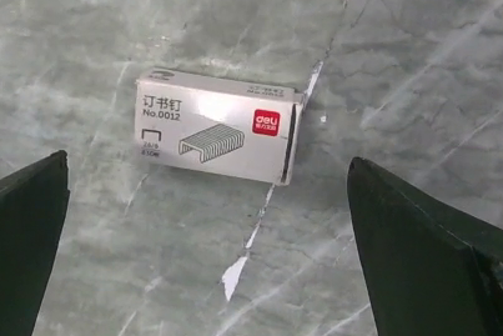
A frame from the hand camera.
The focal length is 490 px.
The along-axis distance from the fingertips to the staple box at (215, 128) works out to 1.9 cm.
